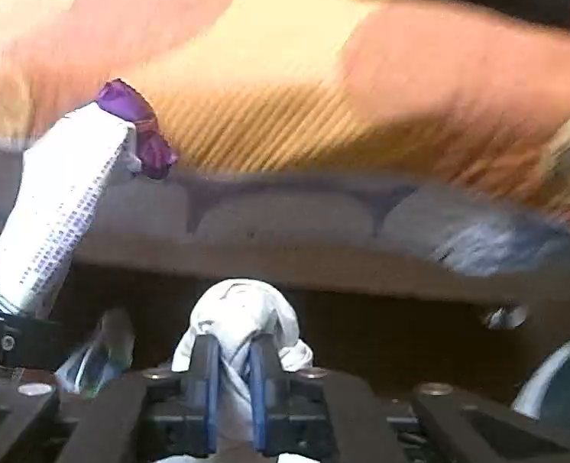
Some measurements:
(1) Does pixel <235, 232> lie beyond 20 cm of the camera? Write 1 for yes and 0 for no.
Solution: 1
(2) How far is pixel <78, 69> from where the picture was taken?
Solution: 35.3 cm
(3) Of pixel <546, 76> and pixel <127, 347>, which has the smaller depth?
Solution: pixel <546, 76>
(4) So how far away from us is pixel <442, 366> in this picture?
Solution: 62.4 cm
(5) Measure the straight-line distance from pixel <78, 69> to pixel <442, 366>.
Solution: 49.5 cm
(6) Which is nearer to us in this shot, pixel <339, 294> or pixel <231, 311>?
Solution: pixel <231, 311>
